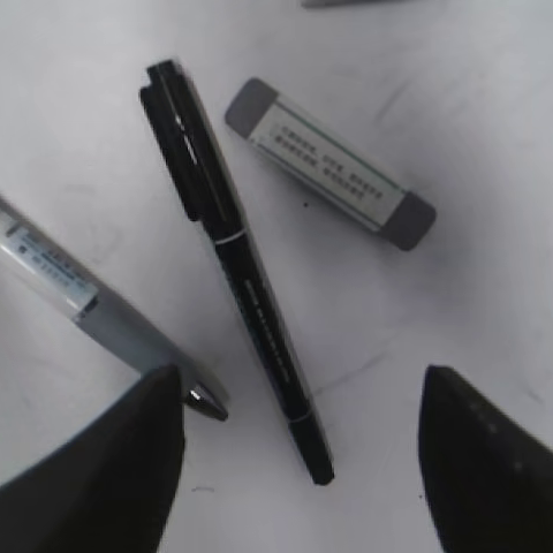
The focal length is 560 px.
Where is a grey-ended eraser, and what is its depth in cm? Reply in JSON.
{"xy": [328, 165], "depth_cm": 15.7}
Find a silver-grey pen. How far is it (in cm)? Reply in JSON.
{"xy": [58, 288], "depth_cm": 16.4}
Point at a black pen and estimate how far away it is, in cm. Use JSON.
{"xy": [235, 259], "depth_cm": 16.2}
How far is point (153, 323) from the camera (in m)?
0.173
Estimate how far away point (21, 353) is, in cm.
17.2
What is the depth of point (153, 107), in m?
0.147
